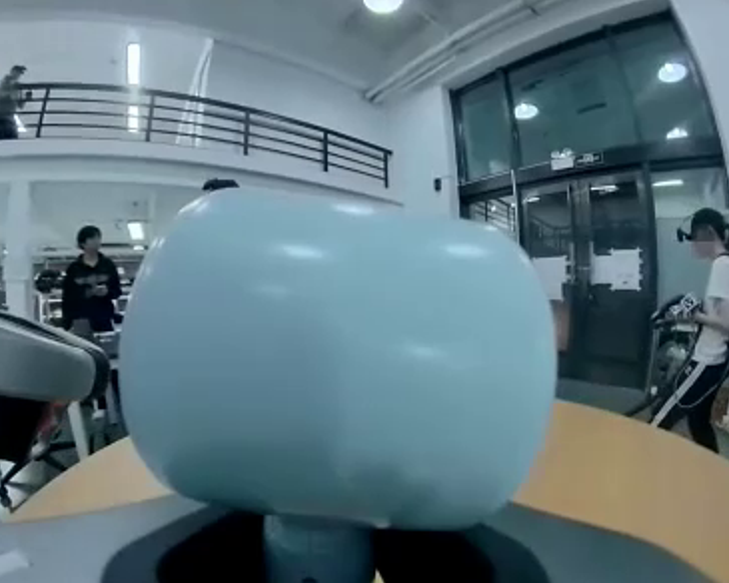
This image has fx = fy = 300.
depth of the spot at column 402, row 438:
4.5 cm
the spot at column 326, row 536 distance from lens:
5.6 cm
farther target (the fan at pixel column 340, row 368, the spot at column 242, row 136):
the spot at column 242, row 136
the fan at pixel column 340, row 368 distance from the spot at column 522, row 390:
3.2 cm
